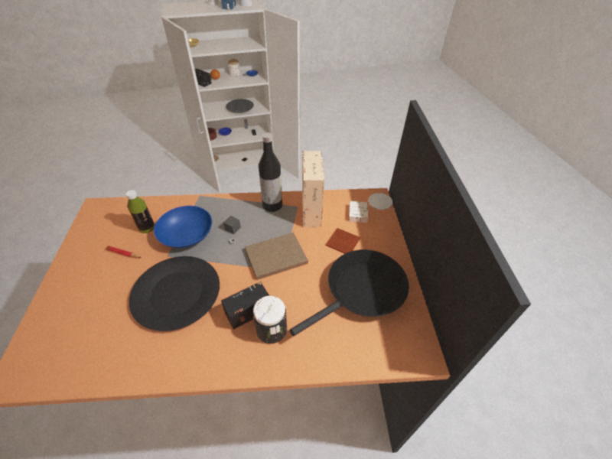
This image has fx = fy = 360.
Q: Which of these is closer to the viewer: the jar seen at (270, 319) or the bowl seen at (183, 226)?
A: The jar.
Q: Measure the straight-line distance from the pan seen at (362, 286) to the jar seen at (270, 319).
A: Around 1.1 ft.
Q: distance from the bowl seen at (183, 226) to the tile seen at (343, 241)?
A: Around 1.8 ft.
